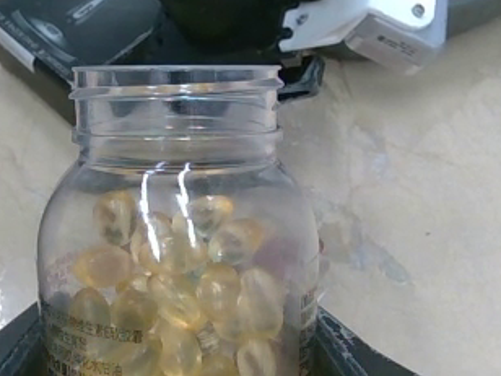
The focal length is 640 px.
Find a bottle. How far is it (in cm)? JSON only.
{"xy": [179, 241], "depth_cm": 9.8}
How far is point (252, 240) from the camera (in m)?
0.101
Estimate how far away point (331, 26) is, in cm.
30.2
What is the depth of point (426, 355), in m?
0.376
